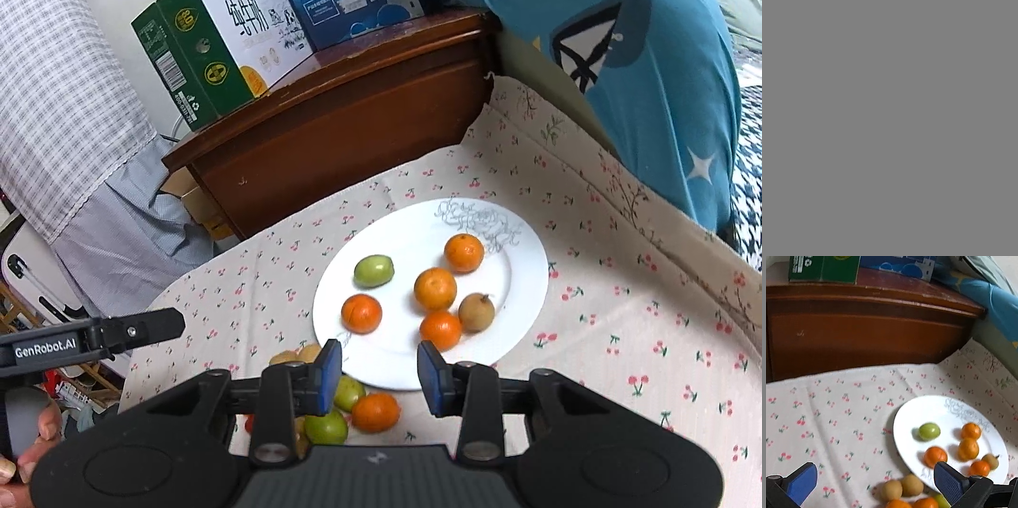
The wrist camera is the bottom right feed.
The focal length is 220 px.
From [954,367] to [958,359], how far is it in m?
0.021

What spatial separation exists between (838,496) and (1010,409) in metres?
0.365

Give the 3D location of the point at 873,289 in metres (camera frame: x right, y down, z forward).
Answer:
(-0.030, -0.162, 0.364)

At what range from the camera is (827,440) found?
290 mm

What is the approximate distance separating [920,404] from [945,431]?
0.063m

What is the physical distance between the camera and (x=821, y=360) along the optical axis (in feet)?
1.425

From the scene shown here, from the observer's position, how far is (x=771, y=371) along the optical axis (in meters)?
0.410

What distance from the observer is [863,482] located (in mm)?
255

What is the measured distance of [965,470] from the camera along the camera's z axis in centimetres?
29.9

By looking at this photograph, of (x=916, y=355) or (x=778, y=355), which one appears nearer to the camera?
(x=778, y=355)

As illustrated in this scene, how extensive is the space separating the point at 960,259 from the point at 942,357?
0.876 ft

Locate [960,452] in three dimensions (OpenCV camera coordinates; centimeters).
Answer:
(10.4, 10.3, 31.1)

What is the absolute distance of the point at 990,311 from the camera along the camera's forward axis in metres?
0.463

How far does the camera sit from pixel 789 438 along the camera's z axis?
0.275 m

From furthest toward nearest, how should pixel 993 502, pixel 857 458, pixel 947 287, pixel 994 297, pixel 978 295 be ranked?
pixel 947 287
pixel 978 295
pixel 994 297
pixel 857 458
pixel 993 502

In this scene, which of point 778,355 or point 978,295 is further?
point 978,295

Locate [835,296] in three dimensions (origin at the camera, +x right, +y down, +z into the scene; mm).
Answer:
(-93, -146, 351)

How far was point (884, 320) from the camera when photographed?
0.428 metres

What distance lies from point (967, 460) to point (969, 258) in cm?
48.3

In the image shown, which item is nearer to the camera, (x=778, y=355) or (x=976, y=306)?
(x=778, y=355)

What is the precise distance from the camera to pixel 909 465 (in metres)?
0.273

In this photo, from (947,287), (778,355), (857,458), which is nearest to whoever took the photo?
(857,458)

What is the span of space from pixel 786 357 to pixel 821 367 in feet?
0.254
